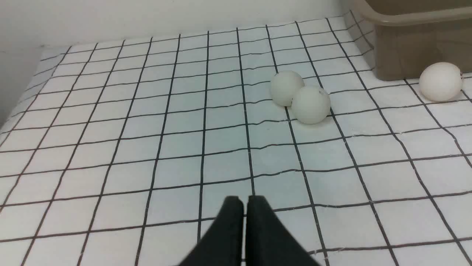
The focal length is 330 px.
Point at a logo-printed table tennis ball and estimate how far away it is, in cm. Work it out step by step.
Location: (441, 80)
Opposite edges: (441, 62), (441, 101)
Size in the image = 101 - 62 = 39 px
Real size ~ 4.0 cm
Depth = focal length * real size / size in the image = 330 * 4.0 / 39 = 33.8 cm
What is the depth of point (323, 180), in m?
0.295
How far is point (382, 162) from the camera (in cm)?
30.2
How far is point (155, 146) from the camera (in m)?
0.354
